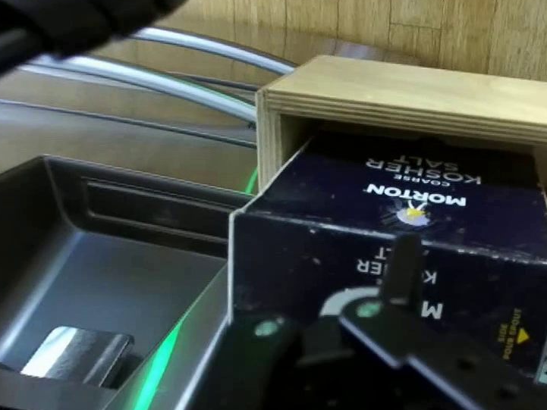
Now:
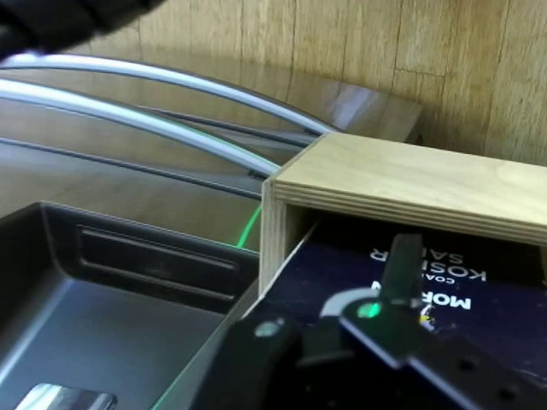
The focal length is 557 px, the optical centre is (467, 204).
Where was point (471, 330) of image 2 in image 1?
[467, 224]
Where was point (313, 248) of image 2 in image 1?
[309, 157]
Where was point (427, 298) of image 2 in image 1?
[423, 199]
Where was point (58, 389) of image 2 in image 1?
[76, 331]
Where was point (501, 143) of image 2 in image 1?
hidden
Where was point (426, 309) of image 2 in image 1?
[422, 205]
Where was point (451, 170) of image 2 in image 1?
[442, 83]
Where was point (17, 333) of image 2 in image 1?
[34, 283]
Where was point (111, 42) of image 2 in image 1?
hidden
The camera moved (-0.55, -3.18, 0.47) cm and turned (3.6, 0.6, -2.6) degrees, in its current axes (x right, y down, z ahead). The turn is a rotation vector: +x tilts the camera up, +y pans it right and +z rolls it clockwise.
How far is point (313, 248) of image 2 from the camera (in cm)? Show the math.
In image 1: (309, 157)
Lens distortion: small
Without the rotation = (309, 157) rotated by (-3.6, -0.6, 2.6) degrees = (305, 185)
Parallax in y = 185 - 248 = -63 px
Pixels from centre = 185 - 204 = -19 px
Depth = (focal length * move down - pixels from centre * move ahead) / parallax = (557 * (-3.18) - (-19) * 0.47) / (-63) = (-1771.26 - (-8.93)) / (-63) = -1762.33 / (-63) = 28.0 cm
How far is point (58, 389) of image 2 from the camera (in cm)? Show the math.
In image 1: (76, 331)
Lens distortion: small
Without the rotation = (76, 331) rotated by (-3.6, -0.6, 2.6) degrees = (55, 351)
Parallax in y = 351 - 389 = -38 px
Pixels from centre = 351 - 204 = 147 px
Depth = (focal length * move down - pixels from centre * move ahead) / parallax = (557 * (-3.18) - 147 * 0.47) / (-38) = (-1771.26 - 69.09) / (-38) = -1840.35 / (-38) = 48.4 cm
